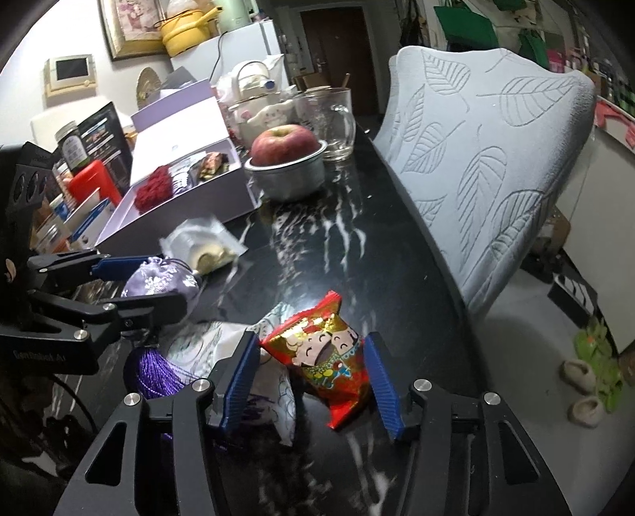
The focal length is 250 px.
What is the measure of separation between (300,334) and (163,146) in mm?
516

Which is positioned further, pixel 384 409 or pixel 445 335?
pixel 445 335

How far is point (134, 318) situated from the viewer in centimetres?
9.8

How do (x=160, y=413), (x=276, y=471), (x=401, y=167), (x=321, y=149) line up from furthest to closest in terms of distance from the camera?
1. (x=401, y=167)
2. (x=321, y=149)
3. (x=276, y=471)
4. (x=160, y=413)

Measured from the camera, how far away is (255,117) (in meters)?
0.384

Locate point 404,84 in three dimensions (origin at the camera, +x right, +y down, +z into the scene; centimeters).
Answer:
(18.3, -36.9, 40.3)

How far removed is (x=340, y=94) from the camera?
0.938 ft

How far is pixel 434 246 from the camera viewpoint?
20.1 cm

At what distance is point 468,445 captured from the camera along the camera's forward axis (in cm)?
8.6

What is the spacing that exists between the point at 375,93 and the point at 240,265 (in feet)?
13.076

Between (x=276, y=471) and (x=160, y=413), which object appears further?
(x=276, y=471)

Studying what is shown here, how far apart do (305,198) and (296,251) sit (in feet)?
0.311

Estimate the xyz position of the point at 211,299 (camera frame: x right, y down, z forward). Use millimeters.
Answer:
(-92, 35, 198)

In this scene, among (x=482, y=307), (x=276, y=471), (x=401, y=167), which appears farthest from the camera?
(x=401, y=167)

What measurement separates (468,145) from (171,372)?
0.413 m

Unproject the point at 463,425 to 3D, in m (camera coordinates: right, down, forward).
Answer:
(0.050, 0.055, 0.058)

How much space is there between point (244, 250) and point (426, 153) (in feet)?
1.162

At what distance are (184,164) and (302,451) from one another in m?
0.375

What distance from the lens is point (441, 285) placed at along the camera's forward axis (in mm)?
169

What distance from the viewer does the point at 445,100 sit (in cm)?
31.9

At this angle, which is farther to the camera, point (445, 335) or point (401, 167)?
point (401, 167)

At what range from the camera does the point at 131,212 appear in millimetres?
347

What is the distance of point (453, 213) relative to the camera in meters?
0.317
